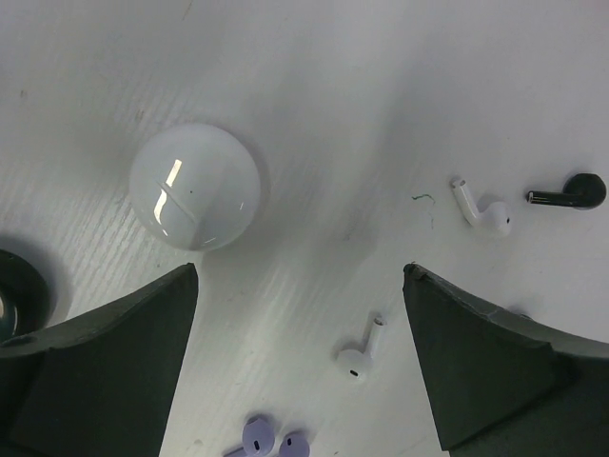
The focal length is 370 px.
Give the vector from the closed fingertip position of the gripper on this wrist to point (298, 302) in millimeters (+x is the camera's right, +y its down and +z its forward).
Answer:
(-1, 16, 20)

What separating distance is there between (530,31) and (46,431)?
0.205m

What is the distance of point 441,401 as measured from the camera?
0.362ft

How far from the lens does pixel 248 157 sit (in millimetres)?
146

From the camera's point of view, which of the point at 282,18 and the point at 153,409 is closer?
the point at 153,409

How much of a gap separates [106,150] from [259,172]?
0.061m

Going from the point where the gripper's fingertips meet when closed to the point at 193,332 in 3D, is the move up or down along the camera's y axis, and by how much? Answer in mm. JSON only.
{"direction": "down", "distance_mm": 30}

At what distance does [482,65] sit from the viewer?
0.156 metres

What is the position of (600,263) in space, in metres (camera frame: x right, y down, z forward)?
(0.147, 0.017, 0.182)

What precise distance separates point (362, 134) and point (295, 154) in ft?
0.096

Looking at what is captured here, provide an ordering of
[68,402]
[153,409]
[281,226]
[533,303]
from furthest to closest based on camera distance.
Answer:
1. [533,303]
2. [281,226]
3. [153,409]
4. [68,402]

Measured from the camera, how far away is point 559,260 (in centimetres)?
17.9

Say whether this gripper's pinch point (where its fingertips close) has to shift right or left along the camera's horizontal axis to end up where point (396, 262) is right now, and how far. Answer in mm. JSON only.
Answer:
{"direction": "right", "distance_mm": 44}

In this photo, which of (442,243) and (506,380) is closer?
(506,380)

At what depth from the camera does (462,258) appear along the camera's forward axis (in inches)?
6.82

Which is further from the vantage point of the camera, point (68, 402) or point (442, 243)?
point (442, 243)

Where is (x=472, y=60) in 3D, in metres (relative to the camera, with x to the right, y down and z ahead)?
(0.071, -0.071, 0.155)

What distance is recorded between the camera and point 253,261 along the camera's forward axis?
0.535 ft

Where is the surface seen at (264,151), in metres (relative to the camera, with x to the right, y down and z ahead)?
(-0.017, -0.032, 0.154)

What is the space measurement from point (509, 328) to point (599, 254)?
0.459 ft

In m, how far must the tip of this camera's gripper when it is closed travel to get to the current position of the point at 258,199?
0.034

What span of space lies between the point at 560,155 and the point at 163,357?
0.604ft

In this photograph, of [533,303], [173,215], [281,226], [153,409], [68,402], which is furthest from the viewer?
[533,303]

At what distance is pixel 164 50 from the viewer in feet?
0.466

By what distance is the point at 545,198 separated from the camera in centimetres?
16.4

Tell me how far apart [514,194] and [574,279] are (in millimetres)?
57

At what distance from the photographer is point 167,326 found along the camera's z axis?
4.59 inches
